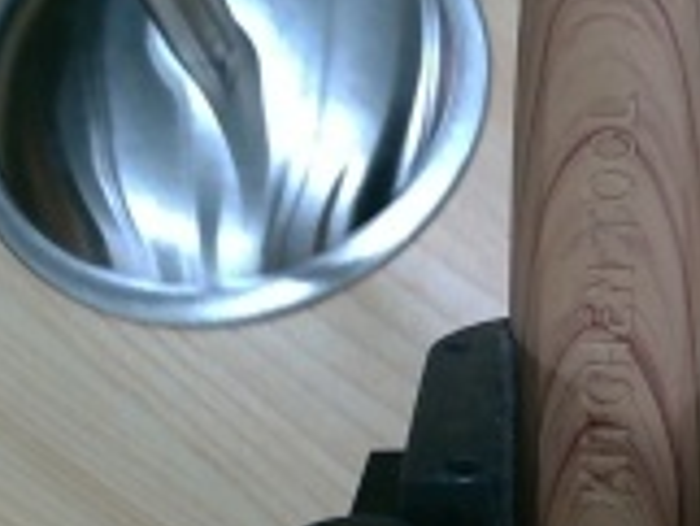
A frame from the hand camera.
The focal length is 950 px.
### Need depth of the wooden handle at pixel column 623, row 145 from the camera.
8.8 centimeters

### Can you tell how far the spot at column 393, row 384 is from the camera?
23.8 centimeters

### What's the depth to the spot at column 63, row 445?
24.9 centimeters

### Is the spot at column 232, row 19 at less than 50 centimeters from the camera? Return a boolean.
true

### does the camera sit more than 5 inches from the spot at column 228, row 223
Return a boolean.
true

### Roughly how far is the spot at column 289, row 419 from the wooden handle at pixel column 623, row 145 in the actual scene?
16.5 centimeters

